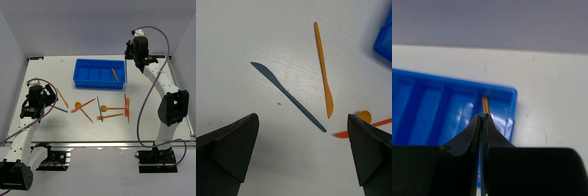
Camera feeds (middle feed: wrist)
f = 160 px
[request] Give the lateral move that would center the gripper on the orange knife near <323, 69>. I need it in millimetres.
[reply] right 34
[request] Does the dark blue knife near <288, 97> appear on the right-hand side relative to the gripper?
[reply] nope
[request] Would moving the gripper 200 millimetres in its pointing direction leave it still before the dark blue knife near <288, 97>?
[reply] nope
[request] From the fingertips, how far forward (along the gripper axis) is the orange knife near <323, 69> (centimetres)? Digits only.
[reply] 16.2
